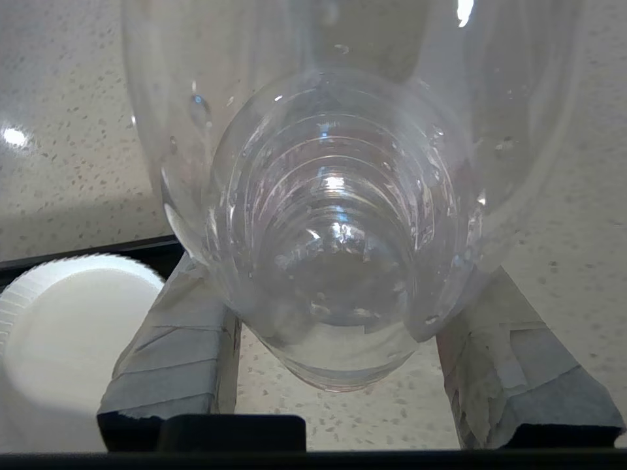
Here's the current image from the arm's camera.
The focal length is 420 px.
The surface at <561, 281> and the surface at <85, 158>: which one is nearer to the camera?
The surface at <561, 281>
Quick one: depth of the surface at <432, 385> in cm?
Roughly 17 cm
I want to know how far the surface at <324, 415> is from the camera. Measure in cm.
Roughly 17 cm
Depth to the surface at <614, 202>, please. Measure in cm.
Roughly 19 cm
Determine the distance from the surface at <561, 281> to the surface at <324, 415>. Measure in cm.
Roughly 11 cm
